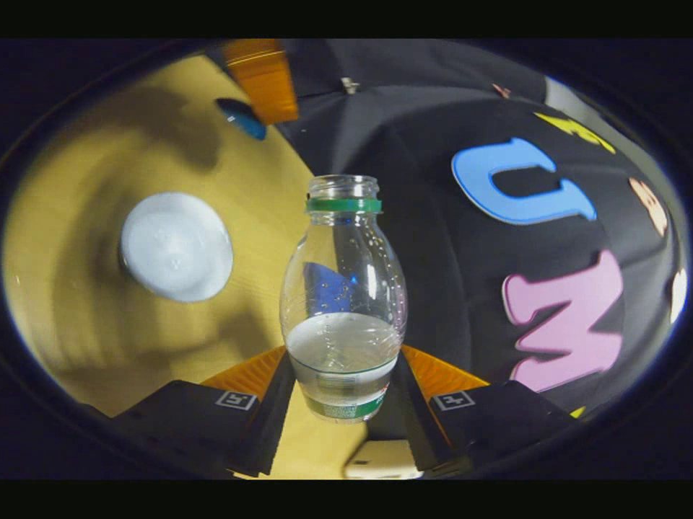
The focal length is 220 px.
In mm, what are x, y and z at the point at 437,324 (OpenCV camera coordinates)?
(190, 150, 405)

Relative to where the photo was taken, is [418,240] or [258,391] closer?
[258,391]

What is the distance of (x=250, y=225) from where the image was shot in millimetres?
251

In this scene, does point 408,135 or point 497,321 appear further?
point 408,135

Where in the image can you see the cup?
[176,246]

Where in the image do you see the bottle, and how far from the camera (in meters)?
(343, 303), 0.093 meters

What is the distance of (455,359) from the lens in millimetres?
359

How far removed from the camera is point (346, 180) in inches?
3.67

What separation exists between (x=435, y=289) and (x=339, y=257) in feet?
1.299

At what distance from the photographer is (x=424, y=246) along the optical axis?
1.566 ft

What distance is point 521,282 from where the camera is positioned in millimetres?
339

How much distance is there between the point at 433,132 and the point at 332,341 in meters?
0.672

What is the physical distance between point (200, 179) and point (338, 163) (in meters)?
0.527

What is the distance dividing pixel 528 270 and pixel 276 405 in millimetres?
506

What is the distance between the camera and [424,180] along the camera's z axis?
1.691 ft

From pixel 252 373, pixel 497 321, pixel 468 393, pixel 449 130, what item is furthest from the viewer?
pixel 449 130

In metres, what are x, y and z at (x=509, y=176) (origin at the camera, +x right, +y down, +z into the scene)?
(0.426, -0.264, 0.395)

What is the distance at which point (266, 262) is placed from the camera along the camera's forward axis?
259 millimetres

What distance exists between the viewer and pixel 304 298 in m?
0.097
